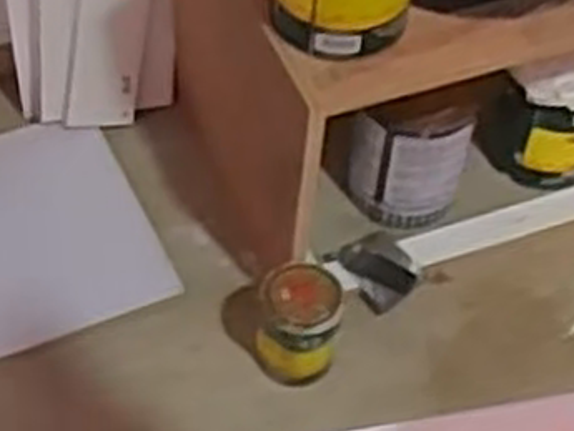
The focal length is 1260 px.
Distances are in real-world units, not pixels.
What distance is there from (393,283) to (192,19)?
0.48m

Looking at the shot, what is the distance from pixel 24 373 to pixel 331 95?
0.53 meters

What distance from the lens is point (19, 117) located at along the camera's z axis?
199.1 centimetres

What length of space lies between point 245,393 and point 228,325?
0.304 feet

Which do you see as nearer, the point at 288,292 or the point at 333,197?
the point at 288,292

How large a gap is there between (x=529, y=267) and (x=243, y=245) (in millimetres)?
408

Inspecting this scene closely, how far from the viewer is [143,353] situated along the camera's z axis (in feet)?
5.36

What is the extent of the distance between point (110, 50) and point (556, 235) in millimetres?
703

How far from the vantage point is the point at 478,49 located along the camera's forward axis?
1.54 meters

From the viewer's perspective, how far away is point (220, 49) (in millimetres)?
1715

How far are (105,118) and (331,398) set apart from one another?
558 mm

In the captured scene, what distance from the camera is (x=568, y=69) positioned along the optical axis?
181.7 centimetres

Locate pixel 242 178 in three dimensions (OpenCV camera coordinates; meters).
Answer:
(-0.064, -0.052, 1.786)

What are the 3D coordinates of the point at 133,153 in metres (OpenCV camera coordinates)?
(-0.235, -0.095, 1.929)

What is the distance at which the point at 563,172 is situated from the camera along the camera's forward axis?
6.285 ft

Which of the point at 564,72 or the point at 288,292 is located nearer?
the point at 288,292

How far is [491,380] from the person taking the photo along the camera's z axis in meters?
1.72

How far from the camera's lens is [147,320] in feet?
5.40

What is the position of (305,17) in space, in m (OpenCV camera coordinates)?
(0.020, -0.224, 1.434)

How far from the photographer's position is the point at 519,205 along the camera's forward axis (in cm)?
203.3

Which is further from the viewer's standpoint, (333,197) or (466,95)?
(333,197)
